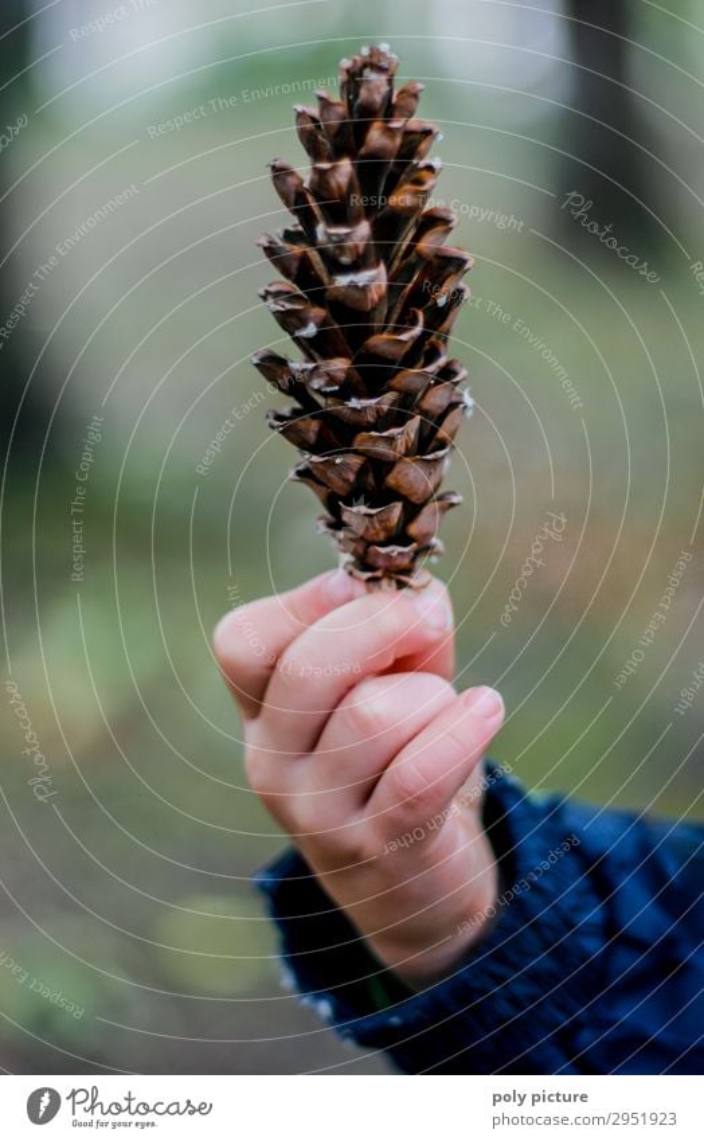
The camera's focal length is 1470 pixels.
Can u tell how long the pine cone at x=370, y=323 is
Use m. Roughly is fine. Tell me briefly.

The physical length of the pine cone at x=370, y=323 comes to roughly 0.11 meters.

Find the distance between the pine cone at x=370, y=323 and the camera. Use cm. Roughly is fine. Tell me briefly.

The pine cone at x=370, y=323 appears at a camera distance of 30 centimeters.

